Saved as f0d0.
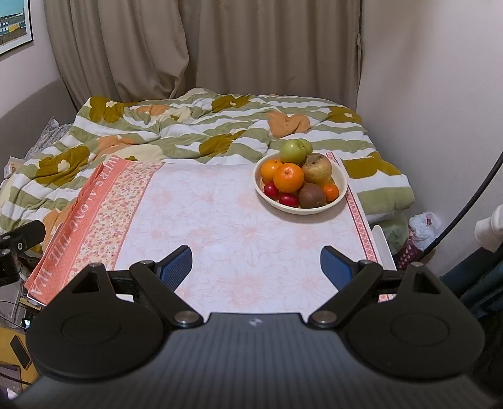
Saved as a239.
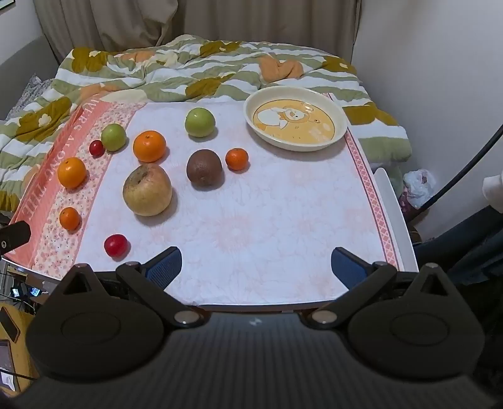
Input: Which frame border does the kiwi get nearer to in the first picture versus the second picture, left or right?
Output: Right.
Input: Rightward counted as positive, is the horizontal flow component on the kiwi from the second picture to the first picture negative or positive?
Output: Positive.
